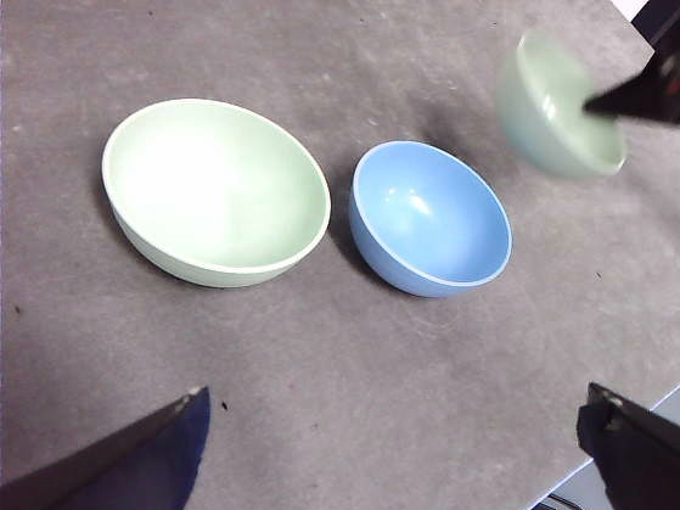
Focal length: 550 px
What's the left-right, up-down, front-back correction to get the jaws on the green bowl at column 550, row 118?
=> Right 11.0 cm, up 4.9 cm, forward 31.9 cm
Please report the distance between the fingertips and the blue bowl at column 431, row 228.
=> 36.2 cm
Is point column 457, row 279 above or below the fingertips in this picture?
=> Above
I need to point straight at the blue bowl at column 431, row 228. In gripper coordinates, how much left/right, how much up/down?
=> Right 2.7 cm, down 4.3 cm
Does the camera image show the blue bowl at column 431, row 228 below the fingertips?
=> No
